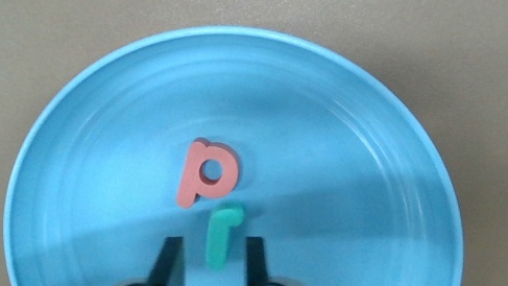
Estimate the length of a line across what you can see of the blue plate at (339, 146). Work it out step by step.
Real size ≈ 18.6 cm
Edge pixels: (7, 190), (453, 190)
Size in pixels = 453 - 7 = 446 px
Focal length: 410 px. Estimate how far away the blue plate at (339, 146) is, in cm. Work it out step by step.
Depth = focal length * real size / size in pixels = 410 * 18.6 / 446 = 17.1 cm
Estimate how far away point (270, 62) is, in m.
0.168
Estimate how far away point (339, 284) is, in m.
0.188
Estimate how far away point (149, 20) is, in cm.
18.3
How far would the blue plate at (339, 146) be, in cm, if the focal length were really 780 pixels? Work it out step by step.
Depth = focal length * real size / size in pixels = 780 * 18.6 / 446 = 32.5 cm
